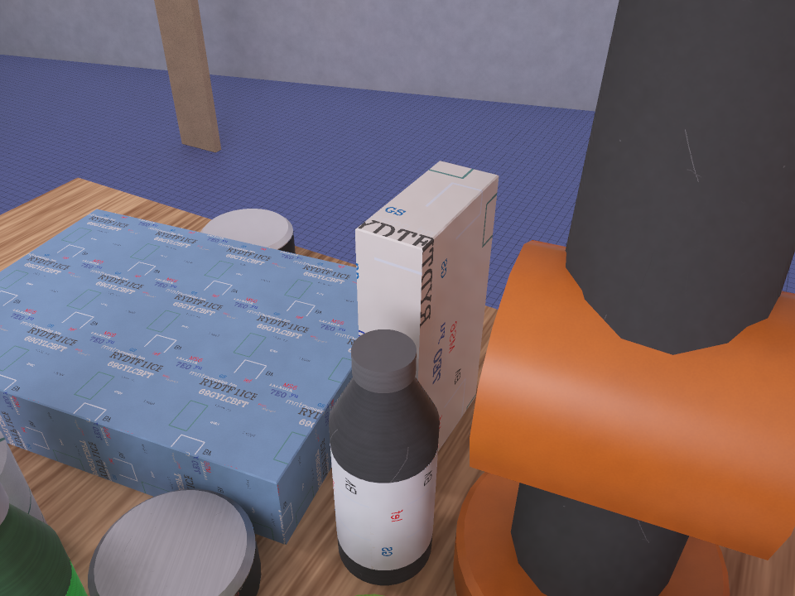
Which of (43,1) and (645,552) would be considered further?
(43,1)

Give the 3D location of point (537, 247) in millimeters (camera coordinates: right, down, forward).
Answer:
(59, -21, 285)

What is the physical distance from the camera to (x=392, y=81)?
11.337 ft

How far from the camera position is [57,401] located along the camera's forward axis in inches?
16.12

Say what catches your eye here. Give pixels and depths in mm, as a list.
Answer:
- bottle (384,462): 314 mm

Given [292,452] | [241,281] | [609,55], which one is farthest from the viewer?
[241,281]

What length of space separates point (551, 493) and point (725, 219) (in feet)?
0.465

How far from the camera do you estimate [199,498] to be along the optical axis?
1.244ft

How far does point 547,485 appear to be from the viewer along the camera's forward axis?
0.898 feet

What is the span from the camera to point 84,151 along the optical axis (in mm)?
2877

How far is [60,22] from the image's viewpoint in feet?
12.238

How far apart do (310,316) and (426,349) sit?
133 mm

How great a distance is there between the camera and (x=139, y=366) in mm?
435

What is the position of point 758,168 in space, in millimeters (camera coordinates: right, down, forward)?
(118, -42, 220)

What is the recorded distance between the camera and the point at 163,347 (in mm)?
450

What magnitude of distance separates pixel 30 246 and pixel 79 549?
371mm

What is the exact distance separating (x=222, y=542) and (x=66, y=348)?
0.183 m

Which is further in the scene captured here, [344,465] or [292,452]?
[292,452]
